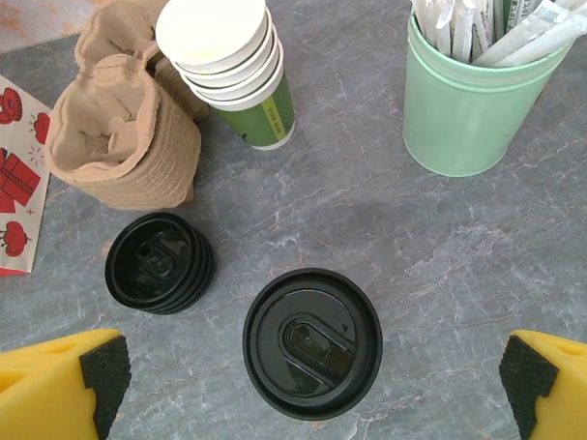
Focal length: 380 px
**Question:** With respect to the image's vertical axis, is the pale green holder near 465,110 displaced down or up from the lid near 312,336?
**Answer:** up

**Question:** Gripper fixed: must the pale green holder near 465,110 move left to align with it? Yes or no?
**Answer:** yes

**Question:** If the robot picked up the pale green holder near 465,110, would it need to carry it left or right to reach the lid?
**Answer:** left

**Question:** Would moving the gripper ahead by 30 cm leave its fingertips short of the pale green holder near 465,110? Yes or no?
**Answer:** no

